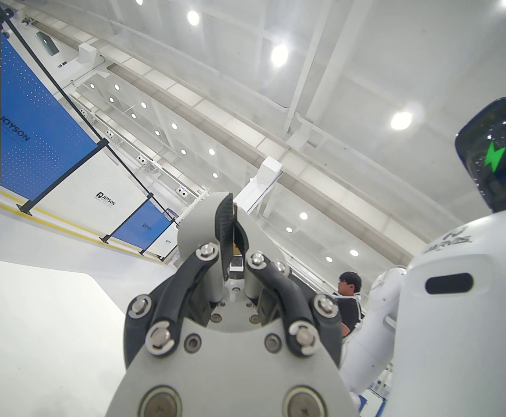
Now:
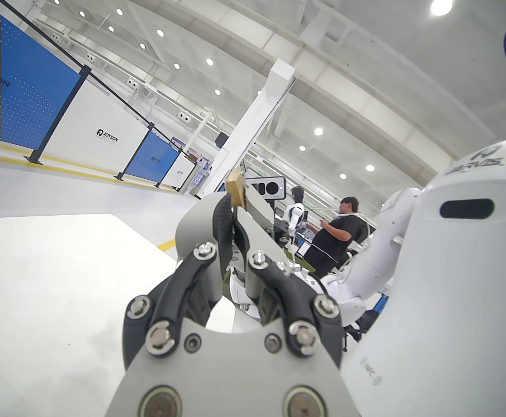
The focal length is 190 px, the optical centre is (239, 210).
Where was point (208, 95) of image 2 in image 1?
[207, 177]
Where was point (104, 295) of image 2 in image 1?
[59, 367]
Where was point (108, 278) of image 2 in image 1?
[68, 346]
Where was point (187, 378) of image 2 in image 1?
on the gripper
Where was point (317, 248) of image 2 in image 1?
hidden
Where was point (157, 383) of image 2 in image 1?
on the gripper
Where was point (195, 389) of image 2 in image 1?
on the gripper
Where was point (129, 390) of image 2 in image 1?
on the gripper
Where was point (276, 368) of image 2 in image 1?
on the gripper
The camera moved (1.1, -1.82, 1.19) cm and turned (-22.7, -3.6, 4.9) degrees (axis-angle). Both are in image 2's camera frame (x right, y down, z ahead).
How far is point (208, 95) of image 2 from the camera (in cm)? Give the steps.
In image 1: (207, 177)
Lens distortion: small
Corrected for the turn = (207, 177) rotated by (22.7, 3.6, -4.9) degrees = (208, 93)
Shift in y = 93 − 95 = -2 px, too small to triangulate
Estimated depth ≈ 716.2 cm
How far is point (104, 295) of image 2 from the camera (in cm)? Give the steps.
In image 1: (59, 367)
Lens distortion: too large to triangulate
Estimated depth ≈ 37.1 cm
